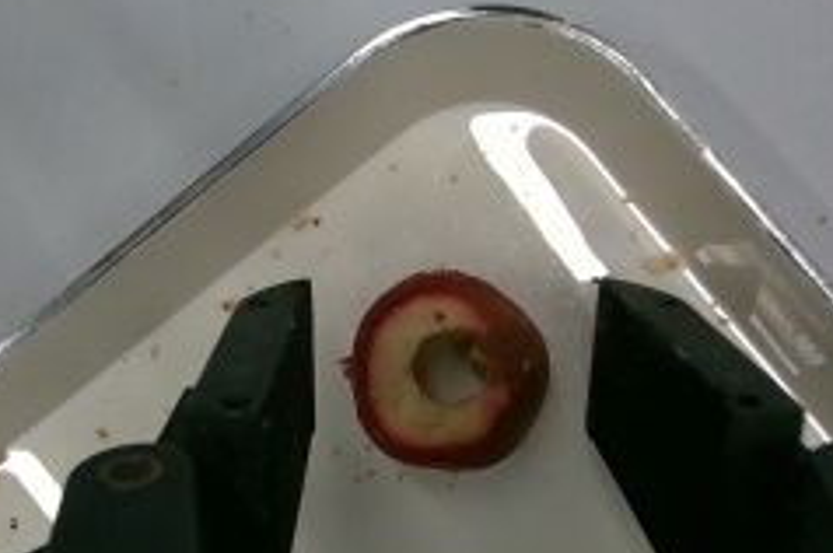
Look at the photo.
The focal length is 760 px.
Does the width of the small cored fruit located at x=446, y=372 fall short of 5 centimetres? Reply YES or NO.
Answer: YES.
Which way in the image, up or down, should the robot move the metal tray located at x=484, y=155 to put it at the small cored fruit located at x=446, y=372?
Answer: Down.
